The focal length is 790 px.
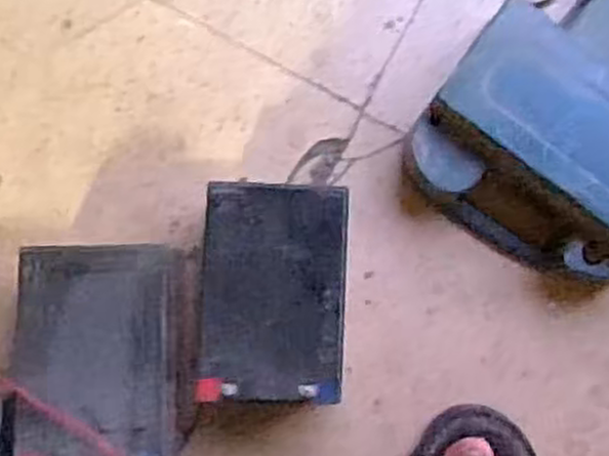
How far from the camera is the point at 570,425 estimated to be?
0.64 meters

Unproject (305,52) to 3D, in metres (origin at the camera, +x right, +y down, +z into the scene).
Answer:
(0.002, -0.145, 0.652)

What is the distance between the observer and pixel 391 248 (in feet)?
2.11

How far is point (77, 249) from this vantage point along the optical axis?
55.6 centimetres

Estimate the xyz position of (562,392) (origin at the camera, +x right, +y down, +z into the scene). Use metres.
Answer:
(0.213, 0.135, 0.641)

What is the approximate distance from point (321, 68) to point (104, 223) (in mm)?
214

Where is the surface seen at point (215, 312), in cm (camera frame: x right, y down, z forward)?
(-5.8, 5.6, 54.9)

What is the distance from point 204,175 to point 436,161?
18.7cm

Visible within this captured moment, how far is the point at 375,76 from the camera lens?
654 mm

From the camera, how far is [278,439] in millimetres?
614

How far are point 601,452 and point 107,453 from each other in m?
0.39

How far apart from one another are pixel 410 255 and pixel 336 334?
0.429 ft

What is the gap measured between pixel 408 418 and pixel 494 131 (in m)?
0.23

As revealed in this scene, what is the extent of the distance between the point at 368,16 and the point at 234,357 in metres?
0.30

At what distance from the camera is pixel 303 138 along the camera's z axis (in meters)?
0.64

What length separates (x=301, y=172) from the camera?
640 millimetres

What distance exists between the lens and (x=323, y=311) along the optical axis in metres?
0.54

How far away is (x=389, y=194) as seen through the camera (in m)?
0.65
